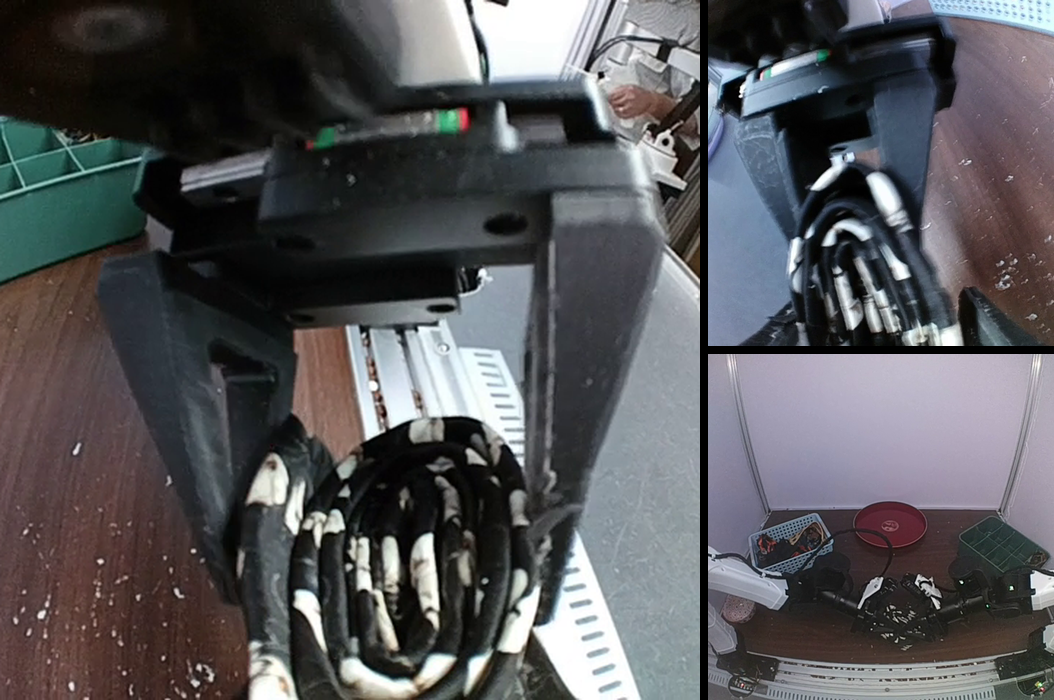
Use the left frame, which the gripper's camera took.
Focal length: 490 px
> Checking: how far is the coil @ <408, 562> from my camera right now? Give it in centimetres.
8.4 cm
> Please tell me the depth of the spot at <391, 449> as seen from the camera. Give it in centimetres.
10.2 cm
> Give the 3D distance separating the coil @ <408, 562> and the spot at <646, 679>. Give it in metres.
0.249 m
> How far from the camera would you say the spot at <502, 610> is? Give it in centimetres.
6.6 cm
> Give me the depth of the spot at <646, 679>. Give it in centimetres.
20.2 cm
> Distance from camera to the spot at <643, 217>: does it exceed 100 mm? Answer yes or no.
no
